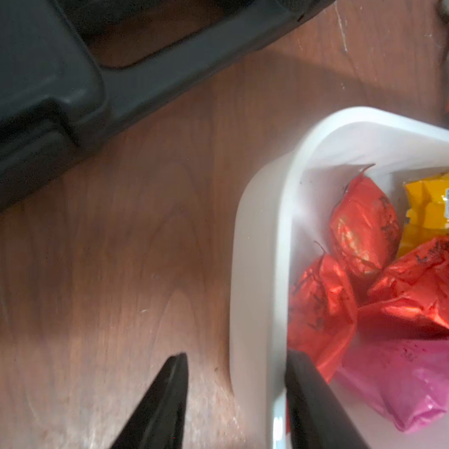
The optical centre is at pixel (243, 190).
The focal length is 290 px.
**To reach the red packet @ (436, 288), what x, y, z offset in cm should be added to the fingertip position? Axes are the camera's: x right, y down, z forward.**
(11.0, -0.4, 6.4)

